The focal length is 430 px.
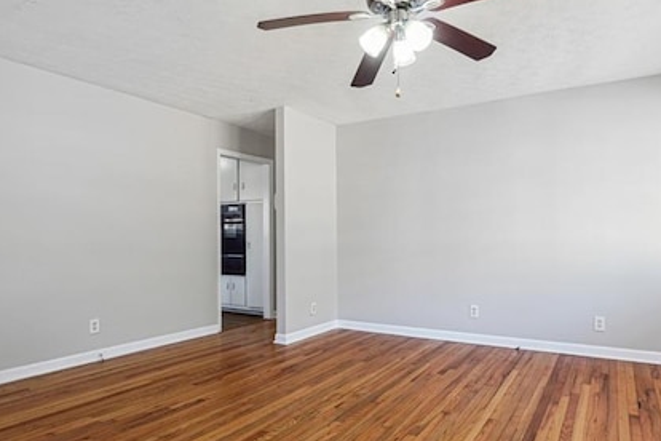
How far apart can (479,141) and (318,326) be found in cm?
275

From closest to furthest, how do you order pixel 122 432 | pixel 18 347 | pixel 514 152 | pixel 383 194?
pixel 122 432 < pixel 18 347 < pixel 514 152 < pixel 383 194

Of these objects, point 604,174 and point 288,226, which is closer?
point 604,174

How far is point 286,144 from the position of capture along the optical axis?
4.74m

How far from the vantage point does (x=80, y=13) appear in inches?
114

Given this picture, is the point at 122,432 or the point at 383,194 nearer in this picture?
the point at 122,432

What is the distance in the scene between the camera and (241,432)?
2492mm

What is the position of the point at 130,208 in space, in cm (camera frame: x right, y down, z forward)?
(-192, -9, 446)

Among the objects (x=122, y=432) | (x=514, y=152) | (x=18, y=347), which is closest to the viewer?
(x=122, y=432)

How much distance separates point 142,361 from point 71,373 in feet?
1.77

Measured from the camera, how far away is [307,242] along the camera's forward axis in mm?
4963

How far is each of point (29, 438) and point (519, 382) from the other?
10.5ft

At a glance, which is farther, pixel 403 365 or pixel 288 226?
pixel 288 226

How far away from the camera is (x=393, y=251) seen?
16.5 feet

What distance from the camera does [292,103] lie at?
463 centimetres

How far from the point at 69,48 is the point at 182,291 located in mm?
2508

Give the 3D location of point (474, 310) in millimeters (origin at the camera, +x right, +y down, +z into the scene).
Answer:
(1557, 972, 4444)

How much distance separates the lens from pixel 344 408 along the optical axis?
278cm

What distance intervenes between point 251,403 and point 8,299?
7.13 feet

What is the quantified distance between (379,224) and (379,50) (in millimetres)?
3013

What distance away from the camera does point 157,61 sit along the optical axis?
3598mm

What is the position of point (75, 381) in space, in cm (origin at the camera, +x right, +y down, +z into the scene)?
(-198, 128, 353)

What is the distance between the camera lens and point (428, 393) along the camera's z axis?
3.00 m
